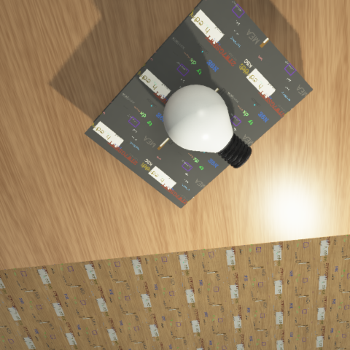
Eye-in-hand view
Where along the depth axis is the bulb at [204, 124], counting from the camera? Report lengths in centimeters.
30.6 centimeters.

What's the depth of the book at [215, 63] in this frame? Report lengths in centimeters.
About 33.8 centimeters.

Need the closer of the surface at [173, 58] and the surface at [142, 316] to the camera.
The surface at [173, 58] is nearer the lens.

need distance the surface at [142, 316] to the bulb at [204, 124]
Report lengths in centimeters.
~149.5 centimeters

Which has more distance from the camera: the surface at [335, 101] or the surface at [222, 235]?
The surface at [222, 235] is farther.

